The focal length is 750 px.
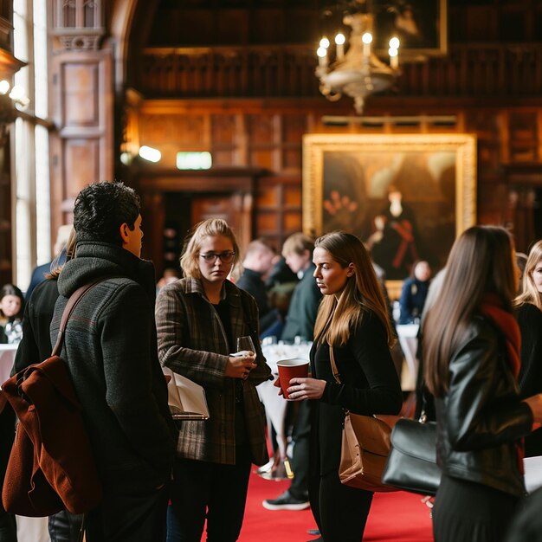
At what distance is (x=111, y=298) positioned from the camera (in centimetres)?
223

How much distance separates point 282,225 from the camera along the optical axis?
1238 cm

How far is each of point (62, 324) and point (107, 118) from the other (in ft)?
29.0

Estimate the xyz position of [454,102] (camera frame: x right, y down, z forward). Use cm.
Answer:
(299, -275, 1223)

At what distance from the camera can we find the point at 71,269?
2.35 metres

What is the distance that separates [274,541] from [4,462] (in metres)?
1.68

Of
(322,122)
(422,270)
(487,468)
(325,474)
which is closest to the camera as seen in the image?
(487,468)

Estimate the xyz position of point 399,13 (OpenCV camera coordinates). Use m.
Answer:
(2.07, -4.15, 12.07)

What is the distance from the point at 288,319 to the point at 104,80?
242 inches

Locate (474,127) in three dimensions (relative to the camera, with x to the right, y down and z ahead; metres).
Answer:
(3.33, -2.35, 12.31)

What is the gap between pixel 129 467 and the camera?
2268 millimetres

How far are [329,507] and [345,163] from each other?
994 cm

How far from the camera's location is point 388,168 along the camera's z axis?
1235cm

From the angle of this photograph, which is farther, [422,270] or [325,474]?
[422,270]

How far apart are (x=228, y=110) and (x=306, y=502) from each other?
8.57m

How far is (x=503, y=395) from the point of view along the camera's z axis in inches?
76.8

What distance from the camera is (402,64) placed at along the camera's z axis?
12320 mm

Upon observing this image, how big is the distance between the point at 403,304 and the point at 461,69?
531cm

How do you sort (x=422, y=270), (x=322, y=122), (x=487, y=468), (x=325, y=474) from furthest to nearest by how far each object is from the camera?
(x=322, y=122) → (x=422, y=270) → (x=325, y=474) → (x=487, y=468)

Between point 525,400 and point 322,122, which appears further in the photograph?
point 322,122

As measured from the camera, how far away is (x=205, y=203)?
12.5 meters

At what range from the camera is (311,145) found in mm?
12312

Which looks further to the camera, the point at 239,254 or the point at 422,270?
the point at 422,270
